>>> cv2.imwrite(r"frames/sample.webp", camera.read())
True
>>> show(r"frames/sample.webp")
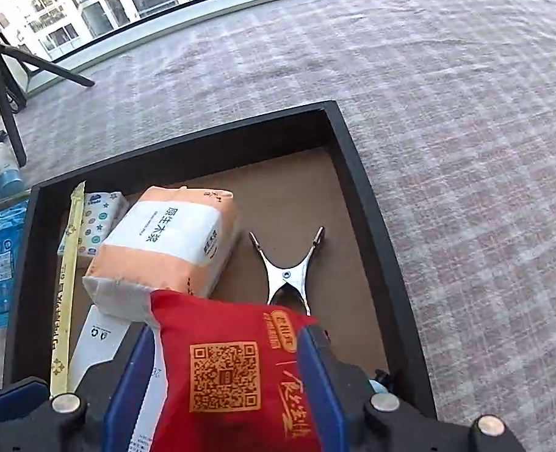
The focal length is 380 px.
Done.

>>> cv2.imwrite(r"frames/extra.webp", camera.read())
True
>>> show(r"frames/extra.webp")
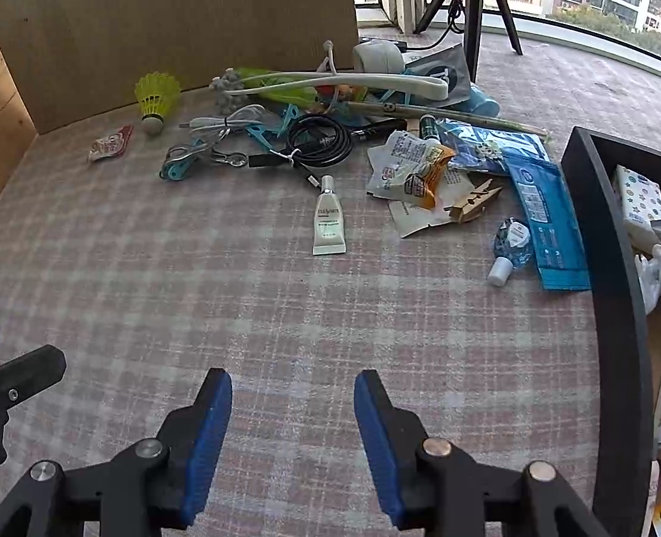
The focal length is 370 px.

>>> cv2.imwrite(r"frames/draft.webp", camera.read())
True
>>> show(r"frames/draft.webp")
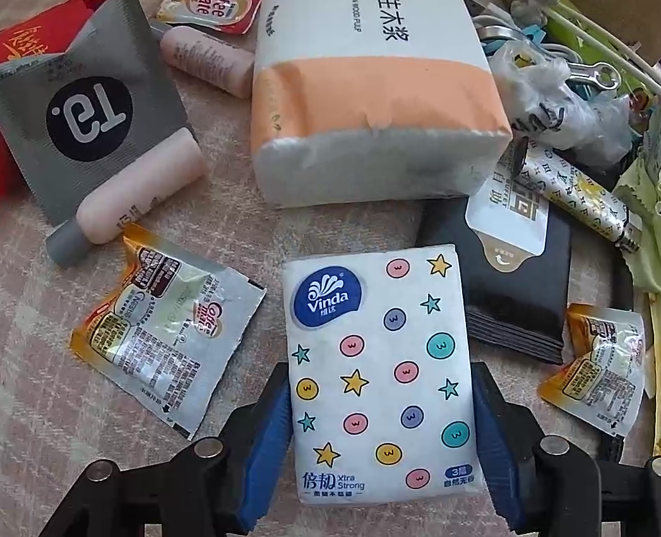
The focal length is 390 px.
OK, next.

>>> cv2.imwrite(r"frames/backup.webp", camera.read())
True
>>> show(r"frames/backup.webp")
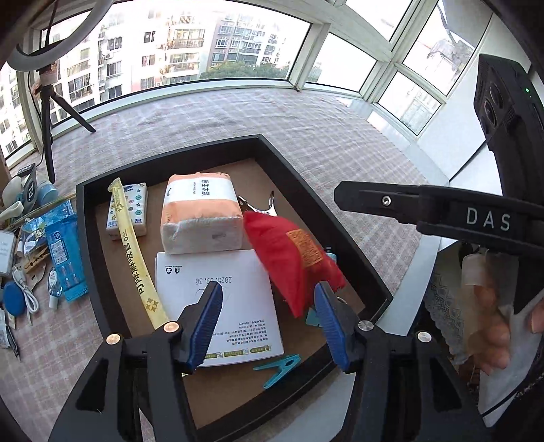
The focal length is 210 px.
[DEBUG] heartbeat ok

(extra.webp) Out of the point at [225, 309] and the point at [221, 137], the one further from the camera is the point at [221, 137].
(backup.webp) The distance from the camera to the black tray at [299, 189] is thirty-two centimetres.
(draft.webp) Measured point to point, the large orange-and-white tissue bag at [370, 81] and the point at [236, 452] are eleven centimetres apart.
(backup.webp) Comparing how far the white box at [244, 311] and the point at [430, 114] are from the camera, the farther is the point at [430, 114].
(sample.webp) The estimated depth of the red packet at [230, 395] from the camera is sixteen centimetres.
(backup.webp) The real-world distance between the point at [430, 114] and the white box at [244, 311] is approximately one hundred forty-three centimetres.
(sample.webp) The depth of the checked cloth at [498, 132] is thirty-five centimetres.
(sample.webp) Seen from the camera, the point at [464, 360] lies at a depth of twenty-five centimetres.
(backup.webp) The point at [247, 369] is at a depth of twenty centimetres.
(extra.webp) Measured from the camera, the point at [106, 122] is forty-three centimetres away.
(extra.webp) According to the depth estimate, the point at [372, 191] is twenty-nine centimetres from the camera.
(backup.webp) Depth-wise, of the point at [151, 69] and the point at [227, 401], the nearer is the point at [227, 401].
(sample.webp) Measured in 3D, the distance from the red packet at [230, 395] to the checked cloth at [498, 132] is thirty-seven centimetres.
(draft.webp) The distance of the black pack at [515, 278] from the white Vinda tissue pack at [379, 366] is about eight centimetres.
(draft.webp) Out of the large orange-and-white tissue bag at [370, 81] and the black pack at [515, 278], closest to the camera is the large orange-and-white tissue bag.
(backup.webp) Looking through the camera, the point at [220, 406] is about sixteen centimetres away.
